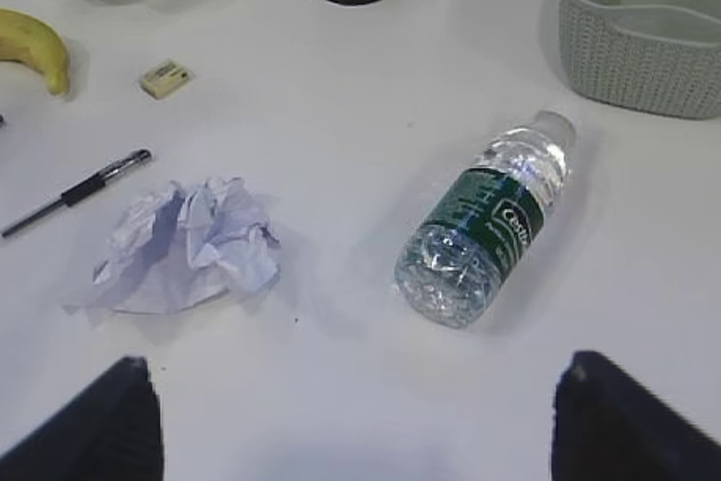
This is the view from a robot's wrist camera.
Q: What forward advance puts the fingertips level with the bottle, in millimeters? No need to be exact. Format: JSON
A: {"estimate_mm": 297}
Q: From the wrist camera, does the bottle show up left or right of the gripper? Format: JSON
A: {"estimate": "right"}
